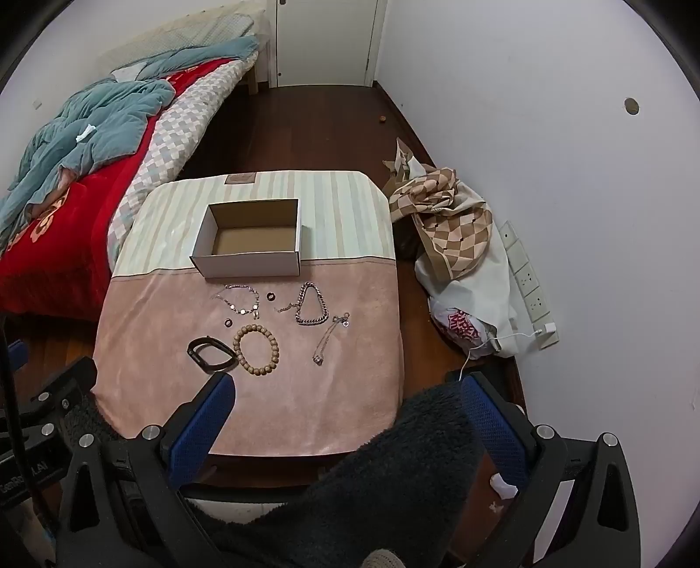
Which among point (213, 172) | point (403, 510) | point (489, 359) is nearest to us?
point (403, 510)

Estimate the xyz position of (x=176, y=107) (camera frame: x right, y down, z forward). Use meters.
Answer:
(-0.673, -0.743, 0.692)

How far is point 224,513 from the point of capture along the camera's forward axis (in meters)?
0.277

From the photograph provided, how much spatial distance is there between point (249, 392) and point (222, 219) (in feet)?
1.060

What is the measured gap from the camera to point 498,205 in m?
0.827

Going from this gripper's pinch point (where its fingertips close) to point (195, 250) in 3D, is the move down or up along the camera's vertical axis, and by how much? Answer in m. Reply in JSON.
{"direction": "up", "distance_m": 0.113}

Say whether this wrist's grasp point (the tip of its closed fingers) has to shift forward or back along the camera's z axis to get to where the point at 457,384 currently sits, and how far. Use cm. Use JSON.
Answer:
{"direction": "forward", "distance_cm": 20.6}

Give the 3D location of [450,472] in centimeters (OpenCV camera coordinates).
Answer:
(12.0, 20.6, 25.1)

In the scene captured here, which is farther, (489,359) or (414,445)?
(489,359)

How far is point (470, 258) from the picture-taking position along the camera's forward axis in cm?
77.2

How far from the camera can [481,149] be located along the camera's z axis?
0.848m

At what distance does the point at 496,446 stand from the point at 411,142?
5.698ft

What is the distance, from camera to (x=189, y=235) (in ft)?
1.553

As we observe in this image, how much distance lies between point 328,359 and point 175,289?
30.7 centimetres

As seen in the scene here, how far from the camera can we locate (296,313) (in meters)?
0.422

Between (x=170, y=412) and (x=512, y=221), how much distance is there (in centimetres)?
104.2

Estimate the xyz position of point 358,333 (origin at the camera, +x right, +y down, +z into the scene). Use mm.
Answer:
(16, 57, 423)

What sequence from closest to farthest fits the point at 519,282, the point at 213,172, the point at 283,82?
the point at 519,282 → the point at 213,172 → the point at 283,82

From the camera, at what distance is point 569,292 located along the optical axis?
559 mm

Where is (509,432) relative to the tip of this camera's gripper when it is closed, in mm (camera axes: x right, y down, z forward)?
(49, 6, -64)

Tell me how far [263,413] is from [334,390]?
0.111 metres

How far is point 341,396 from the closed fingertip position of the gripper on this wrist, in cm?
26.9

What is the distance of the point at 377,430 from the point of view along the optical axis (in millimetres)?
355

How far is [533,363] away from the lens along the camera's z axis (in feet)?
2.349

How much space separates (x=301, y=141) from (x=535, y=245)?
1.333 m

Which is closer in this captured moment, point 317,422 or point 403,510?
point 403,510

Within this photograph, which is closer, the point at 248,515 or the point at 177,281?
the point at 248,515
